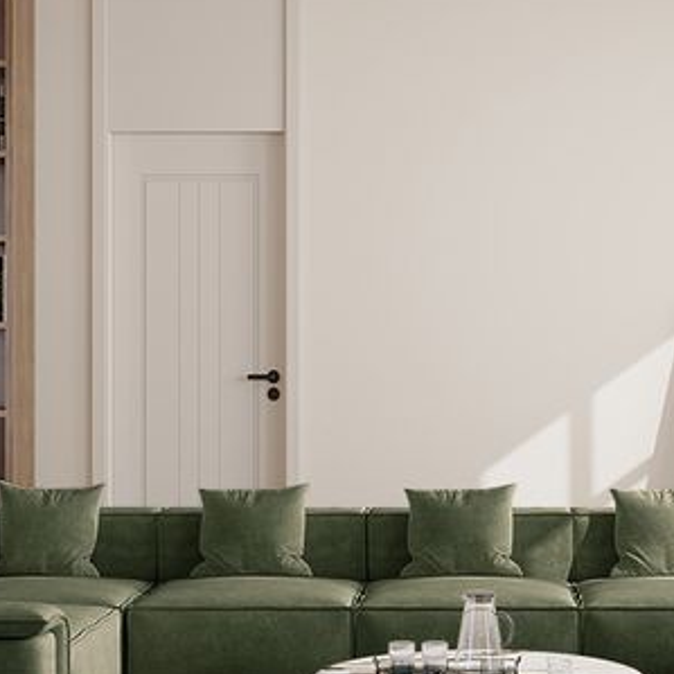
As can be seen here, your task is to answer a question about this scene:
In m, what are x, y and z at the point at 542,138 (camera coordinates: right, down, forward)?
(1.11, -1.07, 9.16)

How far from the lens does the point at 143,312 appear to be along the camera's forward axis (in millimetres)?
9292

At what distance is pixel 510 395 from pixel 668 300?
3.27 ft

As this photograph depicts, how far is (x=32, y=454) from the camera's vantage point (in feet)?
30.4

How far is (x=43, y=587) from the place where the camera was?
6514mm

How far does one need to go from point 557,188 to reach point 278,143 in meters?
1.54

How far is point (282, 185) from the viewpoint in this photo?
9.27 meters

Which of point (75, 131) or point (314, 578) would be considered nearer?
point (314, 578)

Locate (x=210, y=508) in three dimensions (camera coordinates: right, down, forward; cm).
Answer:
(-51, 69, 689)

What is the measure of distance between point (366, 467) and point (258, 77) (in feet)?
7.15

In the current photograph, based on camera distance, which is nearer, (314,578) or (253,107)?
(314,578)

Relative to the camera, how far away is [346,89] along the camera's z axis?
363 inches

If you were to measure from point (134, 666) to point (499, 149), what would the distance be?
404 centimetres

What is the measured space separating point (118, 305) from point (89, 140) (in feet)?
2.95

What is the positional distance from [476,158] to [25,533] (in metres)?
3.51

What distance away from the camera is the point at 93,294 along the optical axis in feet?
30.4

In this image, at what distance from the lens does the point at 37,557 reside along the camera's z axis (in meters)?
6.87

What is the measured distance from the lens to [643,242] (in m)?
9.12

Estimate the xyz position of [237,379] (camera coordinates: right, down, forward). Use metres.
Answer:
(-0.53, 0.23, 9.25)

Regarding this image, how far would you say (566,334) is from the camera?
360 inches
